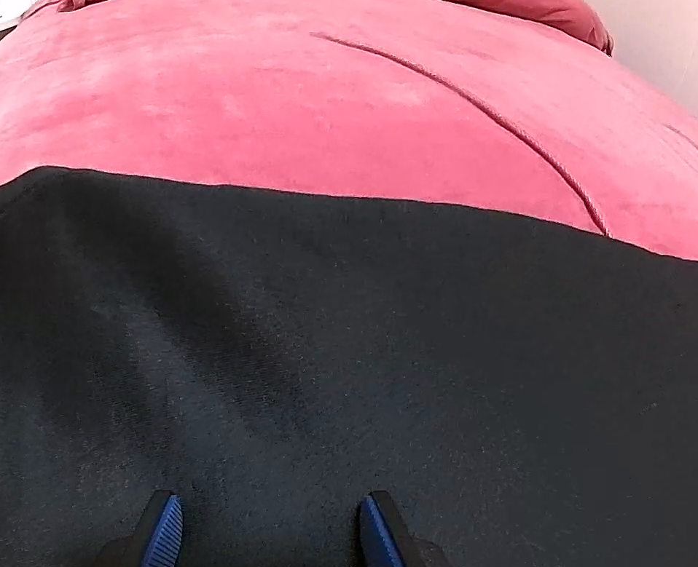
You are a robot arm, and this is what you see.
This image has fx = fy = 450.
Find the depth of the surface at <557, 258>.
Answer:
202 millimeters
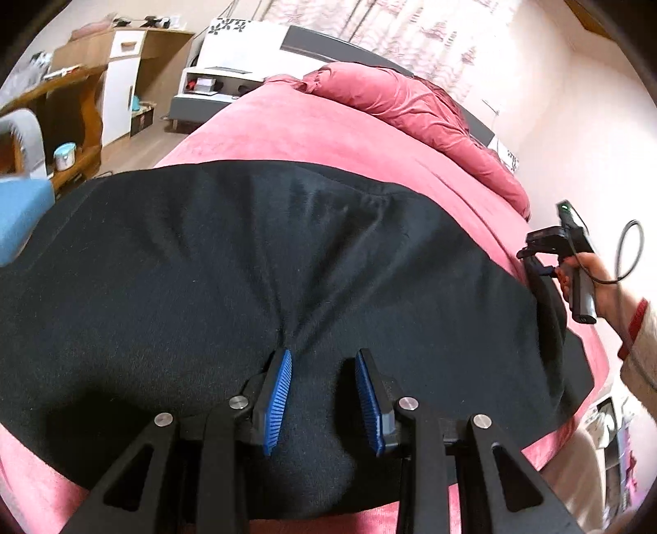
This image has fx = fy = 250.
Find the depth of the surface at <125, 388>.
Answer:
78 millimeters
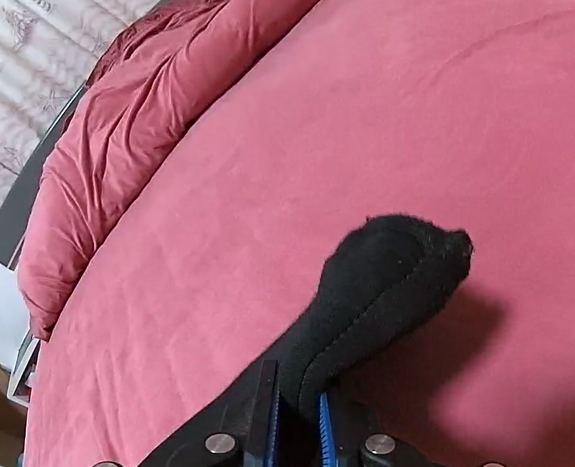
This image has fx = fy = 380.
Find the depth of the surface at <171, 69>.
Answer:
983 millimeters
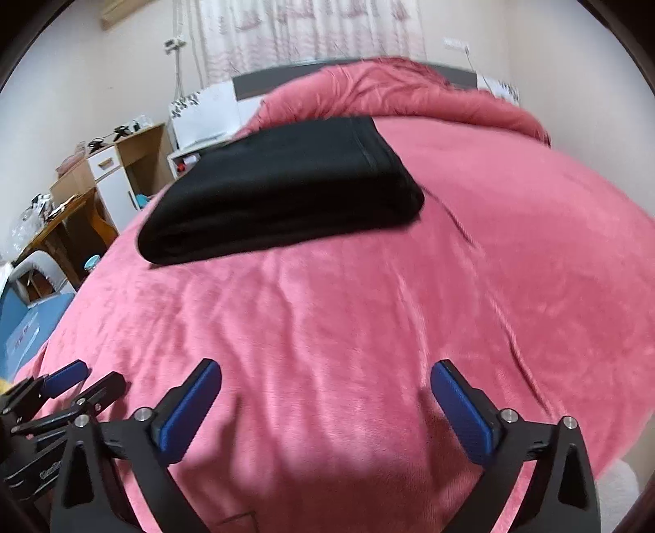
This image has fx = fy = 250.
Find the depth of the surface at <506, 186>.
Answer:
362 millimeters
